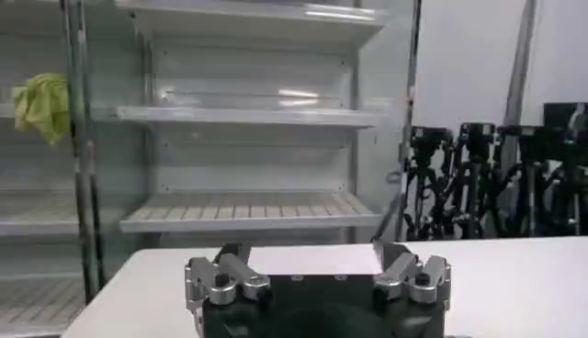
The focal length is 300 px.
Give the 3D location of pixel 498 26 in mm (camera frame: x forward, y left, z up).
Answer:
(1692, -1146, 826)

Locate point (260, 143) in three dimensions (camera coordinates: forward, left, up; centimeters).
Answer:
(137.4, 15.6, 13.2)

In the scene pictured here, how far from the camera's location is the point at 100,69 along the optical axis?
0.874 metres

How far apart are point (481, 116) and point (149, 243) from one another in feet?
6.272

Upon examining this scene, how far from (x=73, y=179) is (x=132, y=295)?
1.058 meters

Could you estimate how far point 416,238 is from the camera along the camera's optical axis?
1290mm

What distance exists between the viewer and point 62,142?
124.8cm

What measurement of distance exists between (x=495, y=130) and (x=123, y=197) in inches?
61.49

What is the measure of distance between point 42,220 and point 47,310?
372 mm

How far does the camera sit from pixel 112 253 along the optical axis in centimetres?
96.7

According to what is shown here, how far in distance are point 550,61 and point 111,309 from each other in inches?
94.48

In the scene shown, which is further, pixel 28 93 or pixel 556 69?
pixel 556 69

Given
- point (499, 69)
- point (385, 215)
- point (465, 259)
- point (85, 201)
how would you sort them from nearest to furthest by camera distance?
1. point (465, 259)
2. point (85, 201)
3. point (385, 215)
4. point (499, 69)

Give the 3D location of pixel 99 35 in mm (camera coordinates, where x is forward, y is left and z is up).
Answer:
(863, 561, 395)

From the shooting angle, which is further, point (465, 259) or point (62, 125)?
point (62, 125)

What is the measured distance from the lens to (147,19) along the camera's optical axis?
104.6 centimetres

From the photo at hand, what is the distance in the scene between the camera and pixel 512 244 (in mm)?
732

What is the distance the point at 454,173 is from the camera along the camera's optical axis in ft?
4.210

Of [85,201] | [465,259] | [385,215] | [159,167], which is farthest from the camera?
[159,167]

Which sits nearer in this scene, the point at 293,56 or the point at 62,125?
the point at 62,125

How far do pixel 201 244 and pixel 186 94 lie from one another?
668 mm

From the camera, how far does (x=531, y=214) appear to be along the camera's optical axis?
4.316 feet

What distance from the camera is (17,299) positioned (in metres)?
1.141
